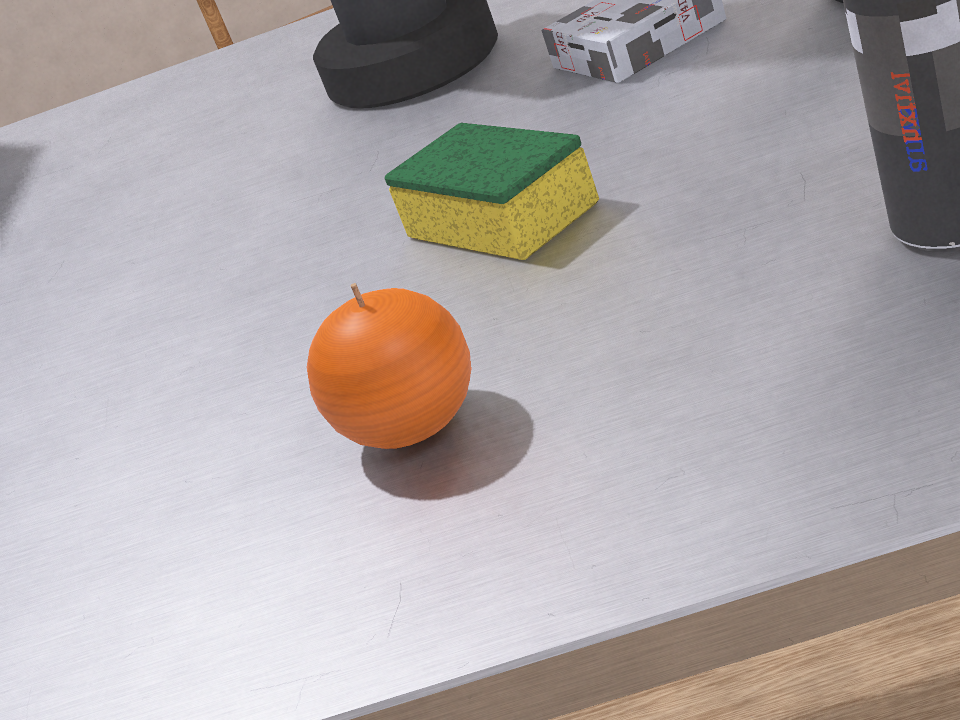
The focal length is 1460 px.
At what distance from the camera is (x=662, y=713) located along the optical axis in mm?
1559

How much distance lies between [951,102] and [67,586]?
404 mm

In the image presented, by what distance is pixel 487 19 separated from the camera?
972mm

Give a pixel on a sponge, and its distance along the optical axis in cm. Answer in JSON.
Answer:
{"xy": [493, 189], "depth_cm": 70.1}

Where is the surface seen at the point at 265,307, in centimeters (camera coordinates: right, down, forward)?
(-11.3, -2.8, 76.6)

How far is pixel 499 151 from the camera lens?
2.416ft

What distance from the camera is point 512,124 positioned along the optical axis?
33.99 inches

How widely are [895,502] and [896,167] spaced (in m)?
0.163

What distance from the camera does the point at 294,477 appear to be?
618mm

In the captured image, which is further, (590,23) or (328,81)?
(328,81)

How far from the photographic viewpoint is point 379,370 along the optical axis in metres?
0.571

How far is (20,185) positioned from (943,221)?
2.359 feet

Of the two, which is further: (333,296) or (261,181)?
(261,181)

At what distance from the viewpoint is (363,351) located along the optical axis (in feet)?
1.880

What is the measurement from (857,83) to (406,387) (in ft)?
1.081

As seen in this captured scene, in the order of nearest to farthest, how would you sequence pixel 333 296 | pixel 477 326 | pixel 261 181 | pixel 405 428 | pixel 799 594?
1. pixel 799 594
2. pixel 405 428
3. pixel 477 326
4. pixel 333 296
5. pixel 261 181

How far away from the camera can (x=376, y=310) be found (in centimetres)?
58.3

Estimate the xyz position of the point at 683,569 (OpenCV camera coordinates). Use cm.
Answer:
(6.9, 7.1, 49.1)
